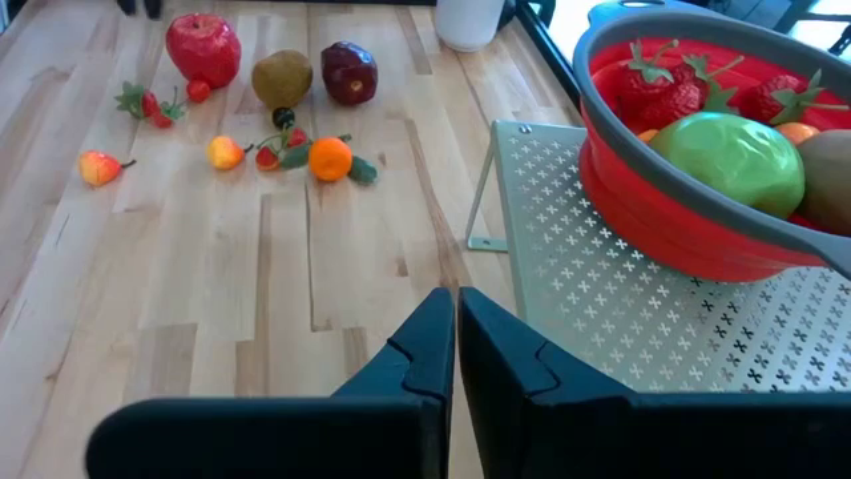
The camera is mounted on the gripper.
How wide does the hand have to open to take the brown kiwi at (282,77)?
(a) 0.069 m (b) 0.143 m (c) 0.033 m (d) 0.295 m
(a)
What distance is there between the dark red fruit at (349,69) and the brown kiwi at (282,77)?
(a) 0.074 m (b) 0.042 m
(a)
